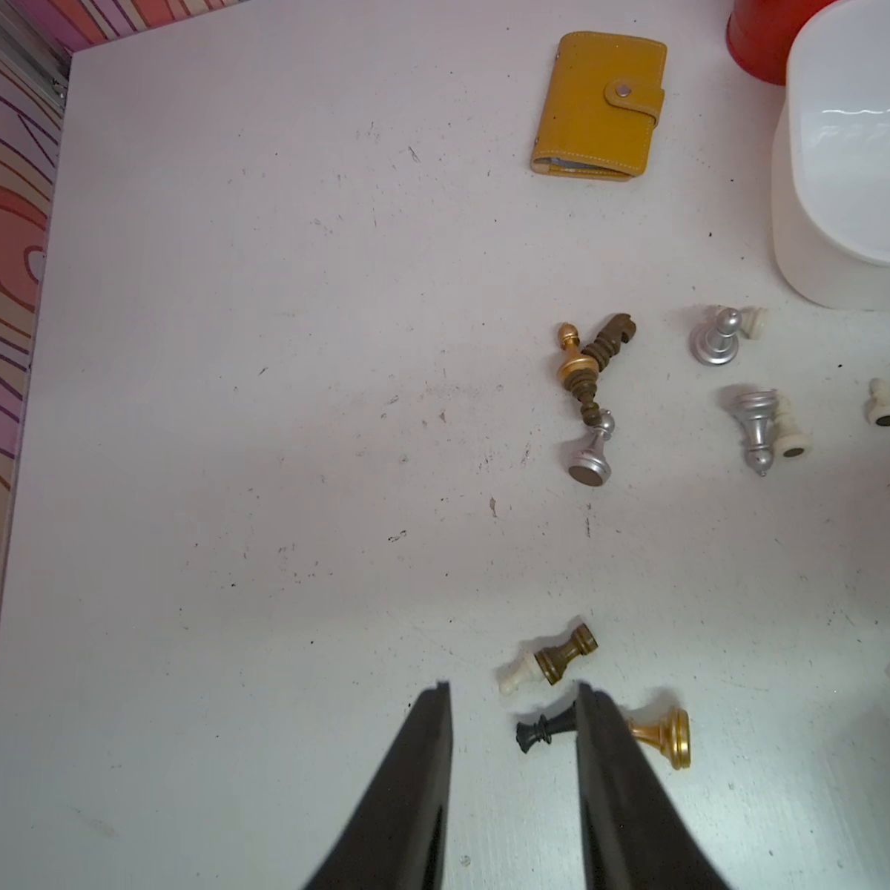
If something is placed just left of the red cup in the picture, is it on the side of the red cup that faces the black pawn at pixel column 538, row 730? -> Yes.
Would nudging the yellow wallet a little to the left in the camera's view make the gap between the yellow wallet and the gripper larger or smaller? -> Smaller.
Suppose a pointer is wrongly resting on the brass-gold pawn at pixel column 552, row 656 instead of the red cup. To fix it, should it slide right or left in the picture? -> Right.
Assuming x increases rightward, does the yellow wallet have a smaller x-coordinate than the image's centre pixel? -> No.
